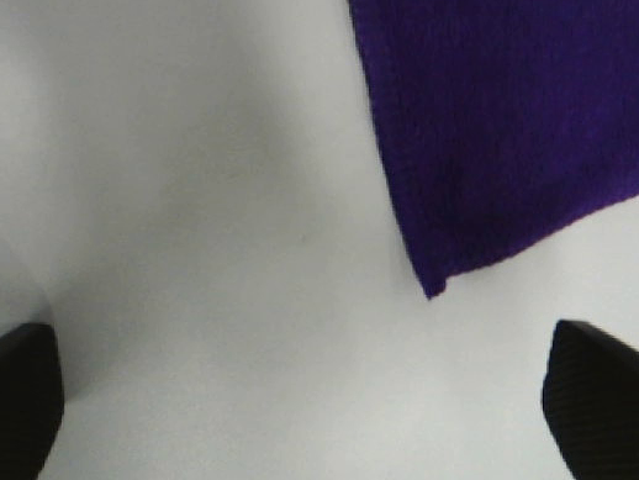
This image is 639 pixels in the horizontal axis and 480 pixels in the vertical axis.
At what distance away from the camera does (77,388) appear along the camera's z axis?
0.11 metres

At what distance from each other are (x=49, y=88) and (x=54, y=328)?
1.58 inches

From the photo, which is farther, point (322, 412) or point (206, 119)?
point (322, 412)

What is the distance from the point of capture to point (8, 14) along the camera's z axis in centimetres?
8.5

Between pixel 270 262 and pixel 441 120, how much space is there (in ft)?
0.16

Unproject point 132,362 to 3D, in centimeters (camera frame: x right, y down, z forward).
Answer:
(-3.3, 2.2, 10.9)

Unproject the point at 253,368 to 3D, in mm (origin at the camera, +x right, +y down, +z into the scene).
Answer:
(-13, 25, 118)

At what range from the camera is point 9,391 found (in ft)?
0.33

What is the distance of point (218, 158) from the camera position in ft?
0.34

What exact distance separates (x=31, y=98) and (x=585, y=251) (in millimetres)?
131

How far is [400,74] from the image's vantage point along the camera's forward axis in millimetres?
123

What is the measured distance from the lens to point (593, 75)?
13.9 centimetres

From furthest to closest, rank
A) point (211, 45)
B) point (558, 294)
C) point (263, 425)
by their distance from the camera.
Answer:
point (558, 294) > point (263, 425) > point (211, 45)

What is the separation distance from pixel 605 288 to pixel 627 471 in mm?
73

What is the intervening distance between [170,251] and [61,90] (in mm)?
31

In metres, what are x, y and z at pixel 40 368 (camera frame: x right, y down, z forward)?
(-0.049, 0.022, 0.107)

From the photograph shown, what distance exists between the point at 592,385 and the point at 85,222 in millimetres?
89

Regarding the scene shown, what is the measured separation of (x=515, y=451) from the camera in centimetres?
15.7

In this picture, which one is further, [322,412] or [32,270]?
[322,412]

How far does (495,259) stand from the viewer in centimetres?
14.2

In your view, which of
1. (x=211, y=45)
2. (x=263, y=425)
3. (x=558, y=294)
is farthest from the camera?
(x=558, y=294)

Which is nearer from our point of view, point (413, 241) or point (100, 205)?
point (100, 205)

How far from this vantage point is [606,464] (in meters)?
0.10
